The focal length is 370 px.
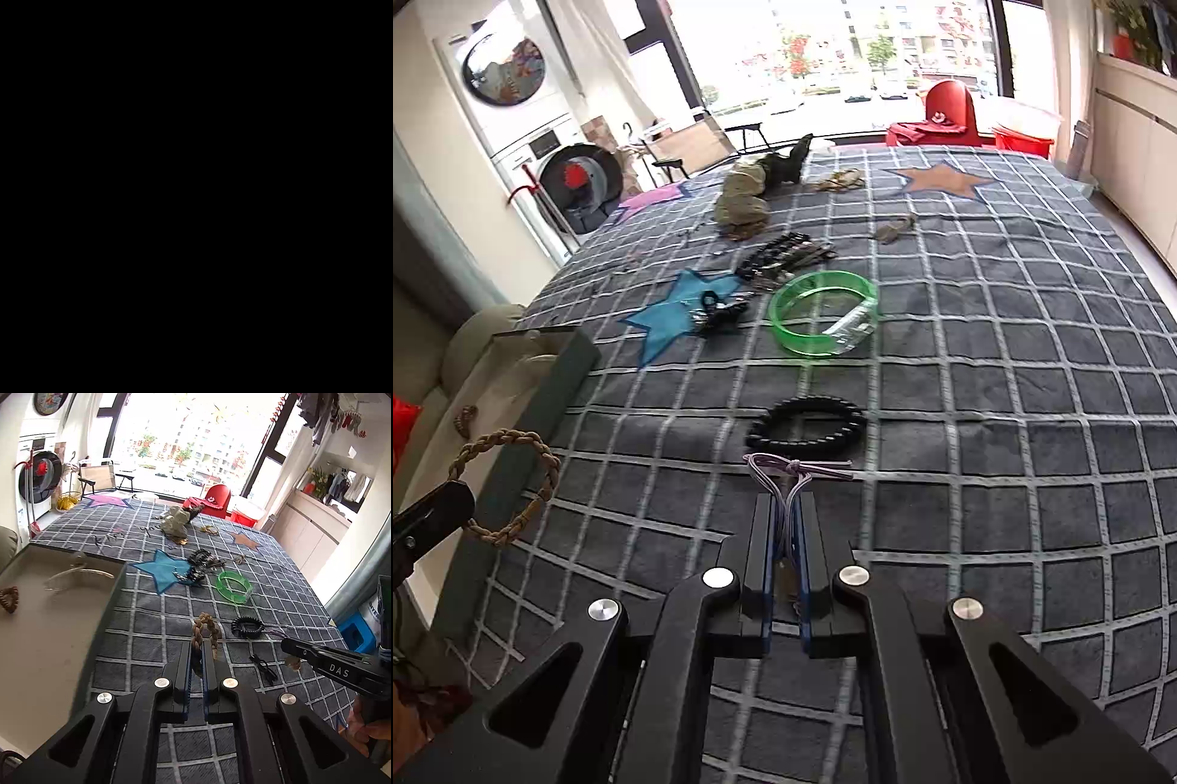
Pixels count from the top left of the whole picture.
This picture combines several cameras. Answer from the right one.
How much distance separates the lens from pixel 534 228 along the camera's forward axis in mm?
1092

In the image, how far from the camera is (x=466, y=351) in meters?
0.58

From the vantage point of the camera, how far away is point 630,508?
0.663 ft

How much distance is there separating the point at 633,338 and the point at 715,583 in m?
0.28

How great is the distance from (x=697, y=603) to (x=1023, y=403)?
0.20 metres

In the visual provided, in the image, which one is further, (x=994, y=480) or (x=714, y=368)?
(x=714, y=368)

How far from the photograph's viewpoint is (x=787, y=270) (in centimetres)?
30.4

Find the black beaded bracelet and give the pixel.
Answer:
(807, 425)

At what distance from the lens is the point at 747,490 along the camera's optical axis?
0.19m

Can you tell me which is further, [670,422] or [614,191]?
[614,191]

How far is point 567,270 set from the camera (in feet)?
1.58

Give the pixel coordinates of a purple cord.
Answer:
(786, 470)

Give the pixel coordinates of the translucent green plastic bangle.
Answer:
(820, 313)

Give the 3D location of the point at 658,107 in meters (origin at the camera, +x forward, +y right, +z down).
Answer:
(1.586, -0.716, -1.659)

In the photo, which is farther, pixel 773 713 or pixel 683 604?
pixel 773 713

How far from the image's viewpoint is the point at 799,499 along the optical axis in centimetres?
11.4

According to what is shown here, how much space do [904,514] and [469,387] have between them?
47.4cm

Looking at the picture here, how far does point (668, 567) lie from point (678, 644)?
134mm

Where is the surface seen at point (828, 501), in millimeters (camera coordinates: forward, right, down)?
(178, 21, 54)

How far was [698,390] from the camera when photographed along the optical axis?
0.25 metres
